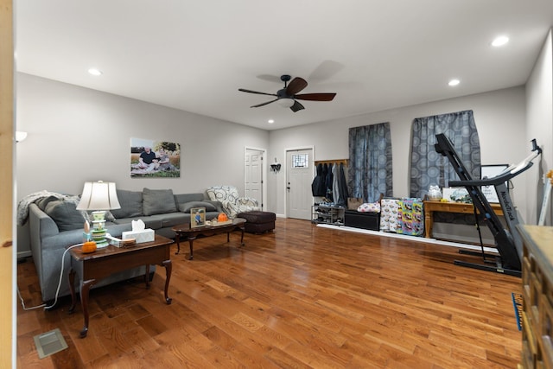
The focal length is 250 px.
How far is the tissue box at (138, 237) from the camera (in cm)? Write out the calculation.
Opposite edges: (121, 238), (155, 234)
True span ≈ 30.5 cm
Apparent span = sqrt((155 - 121)^2 + (238 - 234)^2) = 34 px
Depth = focal length * true span / apparent span = 250 * 30.5 / 34 = 224.3 cm
